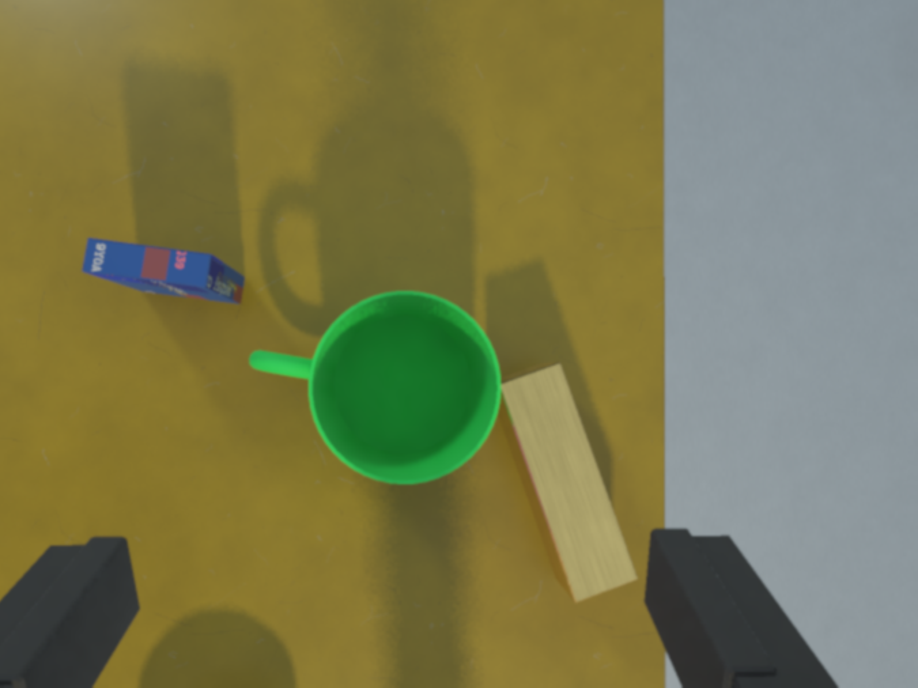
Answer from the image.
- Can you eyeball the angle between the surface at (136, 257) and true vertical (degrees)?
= 90
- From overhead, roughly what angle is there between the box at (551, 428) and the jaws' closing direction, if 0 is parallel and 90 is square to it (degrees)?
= 72
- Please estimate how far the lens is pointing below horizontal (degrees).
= 83
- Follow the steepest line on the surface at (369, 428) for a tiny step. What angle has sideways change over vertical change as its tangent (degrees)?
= 90
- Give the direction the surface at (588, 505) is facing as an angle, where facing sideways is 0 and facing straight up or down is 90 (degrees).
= 90
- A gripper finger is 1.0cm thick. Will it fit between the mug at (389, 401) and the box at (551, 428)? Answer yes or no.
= no
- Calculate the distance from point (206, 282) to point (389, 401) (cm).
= 12.6
